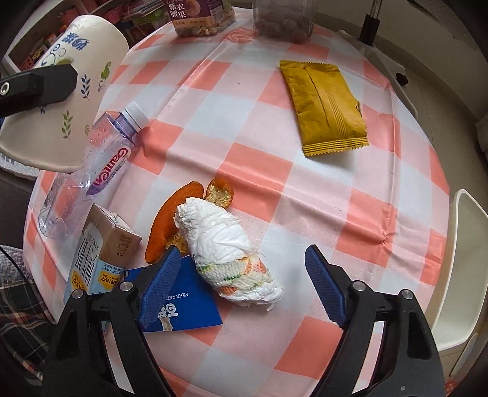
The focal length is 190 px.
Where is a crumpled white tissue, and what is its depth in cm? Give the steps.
Location: (226, 244)
Endpoints: (198, 273), (250, 240)
Apparent size = sqrt((250 - 198)**2 + (273 - 240)**2) = 62 px
Physical size ~ 3.7 cm
Depth = focal length * physical size / apparent size = 190 * 3.7 / 62 = 11.3 cm
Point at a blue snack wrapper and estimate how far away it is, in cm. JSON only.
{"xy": [186, 308], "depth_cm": 11.2}
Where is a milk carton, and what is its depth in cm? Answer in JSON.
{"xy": [98, 260], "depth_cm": 10.2}
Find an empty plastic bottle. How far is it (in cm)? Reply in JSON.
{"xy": [101, 165], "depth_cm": 14.0}
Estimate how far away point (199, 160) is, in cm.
16.0
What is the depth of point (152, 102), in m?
0.19
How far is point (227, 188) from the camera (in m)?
0.15
